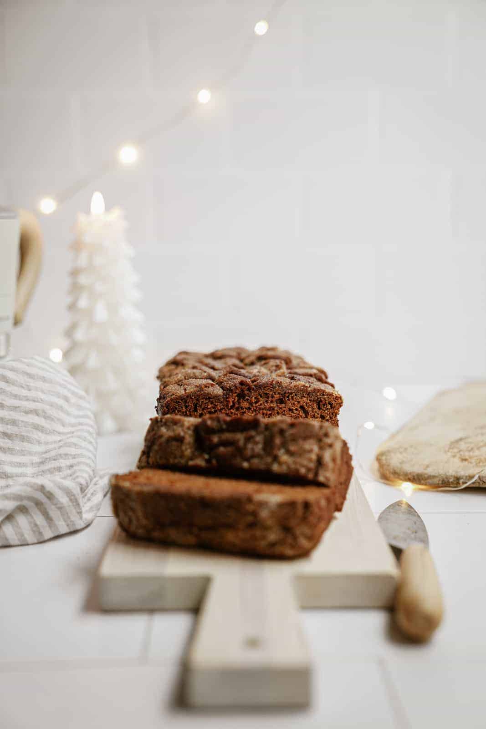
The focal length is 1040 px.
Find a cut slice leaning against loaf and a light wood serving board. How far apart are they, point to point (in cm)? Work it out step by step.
Cut slice leaning against loaf: pixel (222, 512), depth ≈ 51.3 cm
Light wood serving board: pixel (251, 603), depth ≈ 48.4 cm
Difference across the image ≈ 4.1 cm
Depth difference = 51.3 - 48.4 = 2.9 cm
Total distance = √(difference across the image² + depth difference²) = √(4.1² + 2.9²) = 5.0 cm
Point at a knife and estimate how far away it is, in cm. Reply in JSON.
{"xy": [413, 572], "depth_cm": 50.2}
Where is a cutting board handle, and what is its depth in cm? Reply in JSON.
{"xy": [248, 641], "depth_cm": 45.7}
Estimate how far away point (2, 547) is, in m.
0.577
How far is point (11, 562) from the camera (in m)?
0.560
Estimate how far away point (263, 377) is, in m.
0.681
